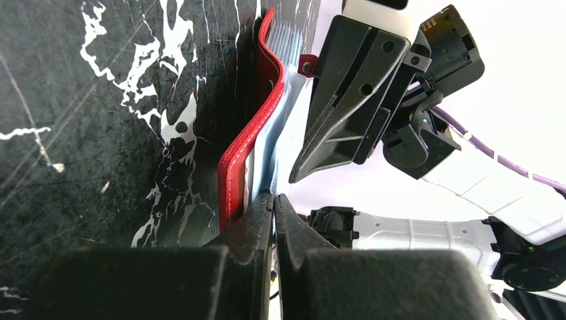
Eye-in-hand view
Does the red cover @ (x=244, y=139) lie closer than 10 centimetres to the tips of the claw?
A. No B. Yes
B
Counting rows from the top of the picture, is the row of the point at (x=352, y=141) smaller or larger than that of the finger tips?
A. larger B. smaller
B
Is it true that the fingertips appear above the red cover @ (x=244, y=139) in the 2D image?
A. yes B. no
B
